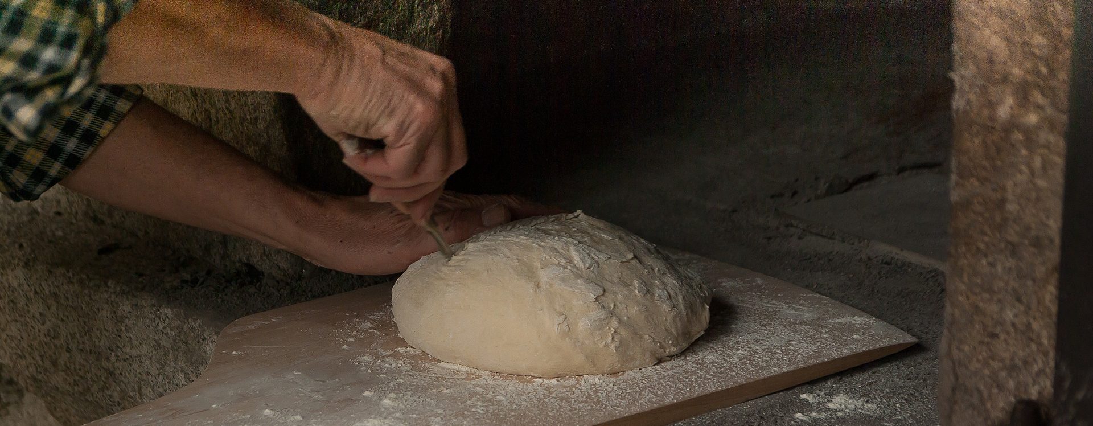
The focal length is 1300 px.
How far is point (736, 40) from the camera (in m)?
1.360
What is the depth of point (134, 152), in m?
1.068
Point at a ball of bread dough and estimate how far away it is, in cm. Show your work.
Position in the image: (551, 299)
Edge pixels: (394, 299), (709, 299)
Span in the image = 709 - 394 = 315 px
Real span ≈ 23.0 cm
Distance from the camera = focal length × real span / span in the image = 1300 × 23.0 / 315 = 94.9 cm
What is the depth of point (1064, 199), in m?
0.674
